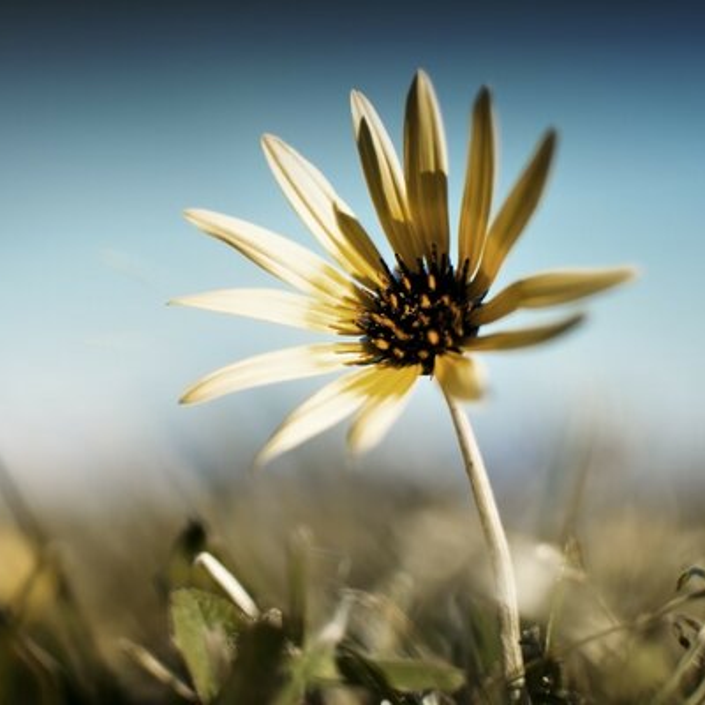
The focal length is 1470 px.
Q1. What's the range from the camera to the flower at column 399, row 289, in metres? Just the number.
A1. 0.183

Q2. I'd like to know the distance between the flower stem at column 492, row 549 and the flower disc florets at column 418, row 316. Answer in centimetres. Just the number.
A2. 3.8

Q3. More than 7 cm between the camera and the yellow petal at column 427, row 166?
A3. Yes.

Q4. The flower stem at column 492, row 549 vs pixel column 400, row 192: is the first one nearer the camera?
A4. Yes.

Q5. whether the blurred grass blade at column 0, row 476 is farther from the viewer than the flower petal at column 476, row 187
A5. Yes.

